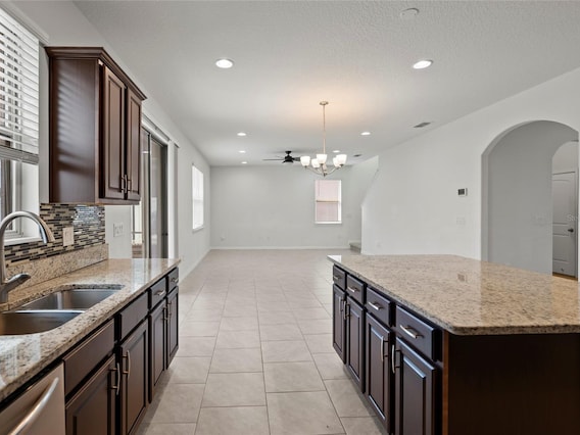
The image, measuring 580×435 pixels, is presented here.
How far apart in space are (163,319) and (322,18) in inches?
95.0

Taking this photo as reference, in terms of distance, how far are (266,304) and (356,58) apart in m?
3.11

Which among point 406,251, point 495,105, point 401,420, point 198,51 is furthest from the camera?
point 406,251

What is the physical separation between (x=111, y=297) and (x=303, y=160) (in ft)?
15.7

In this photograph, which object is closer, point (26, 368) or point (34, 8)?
point (26, 368)

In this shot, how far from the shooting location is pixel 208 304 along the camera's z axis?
4412 millimetres

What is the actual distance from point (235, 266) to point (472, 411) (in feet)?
21.4

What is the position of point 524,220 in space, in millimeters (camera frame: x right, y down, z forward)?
(3464, 38, 5100)

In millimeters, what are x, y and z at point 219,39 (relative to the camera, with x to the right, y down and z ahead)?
(-578, -1442, 2684)

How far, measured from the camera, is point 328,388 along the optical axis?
2402 millimetres

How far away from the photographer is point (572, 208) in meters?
6.75

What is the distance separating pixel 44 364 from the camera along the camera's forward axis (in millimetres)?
908

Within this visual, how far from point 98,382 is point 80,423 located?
0.53ft

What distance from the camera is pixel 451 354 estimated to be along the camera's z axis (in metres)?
1.26

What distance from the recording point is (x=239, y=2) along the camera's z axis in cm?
224

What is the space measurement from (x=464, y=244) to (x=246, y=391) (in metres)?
4.21

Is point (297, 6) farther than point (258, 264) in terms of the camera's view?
No

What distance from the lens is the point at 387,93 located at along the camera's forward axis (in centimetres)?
408

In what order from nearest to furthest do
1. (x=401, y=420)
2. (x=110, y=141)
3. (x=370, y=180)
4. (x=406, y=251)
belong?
1. (x=401, y=420)
2. (x=110, y=141)
3. (x=406, y=251)
4. (x=370, y=180)

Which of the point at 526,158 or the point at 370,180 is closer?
the point at 526,158

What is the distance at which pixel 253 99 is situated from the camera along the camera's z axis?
4164 millimetres

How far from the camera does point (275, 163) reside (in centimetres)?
1008

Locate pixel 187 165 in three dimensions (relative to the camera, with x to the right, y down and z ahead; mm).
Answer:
(-1989, -996, 6377)
